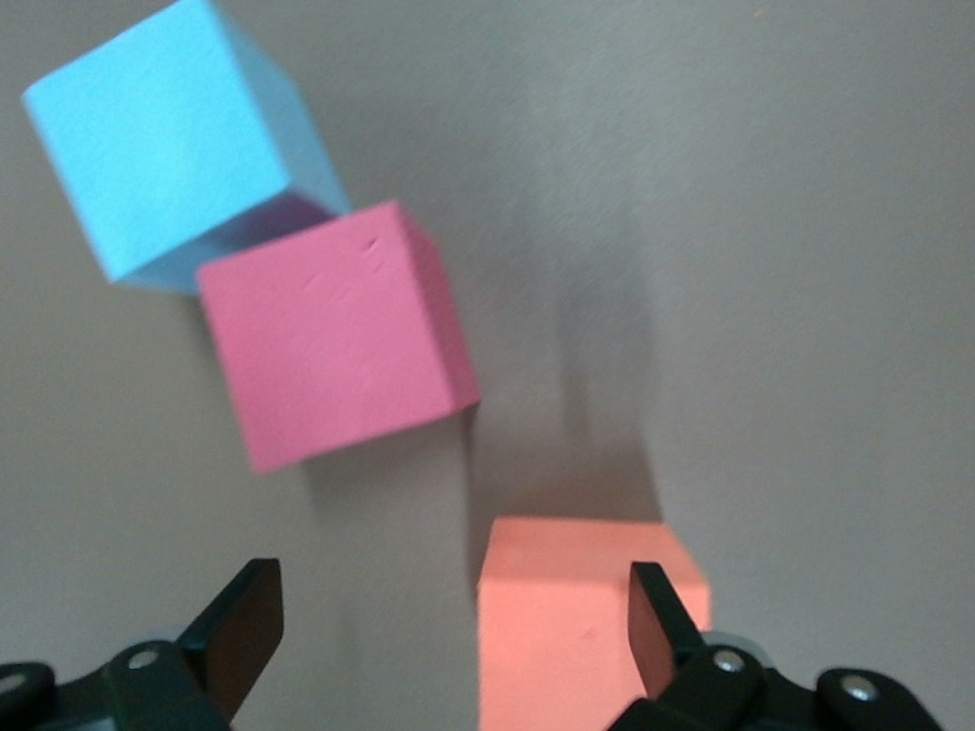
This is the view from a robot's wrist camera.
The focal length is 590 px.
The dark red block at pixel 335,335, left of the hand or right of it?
left
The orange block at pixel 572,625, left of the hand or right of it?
right
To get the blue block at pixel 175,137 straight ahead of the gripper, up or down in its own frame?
up
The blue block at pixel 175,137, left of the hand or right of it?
left
